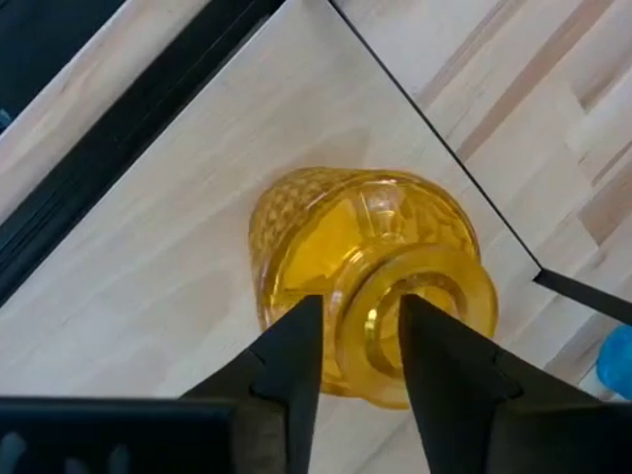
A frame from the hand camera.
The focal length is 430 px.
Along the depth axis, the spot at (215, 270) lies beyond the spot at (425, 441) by one hundred six millimetres.
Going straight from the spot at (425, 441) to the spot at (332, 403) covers one hundred fifty-three millimetres.
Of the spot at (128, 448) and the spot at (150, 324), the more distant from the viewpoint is the spot at (150, 324).
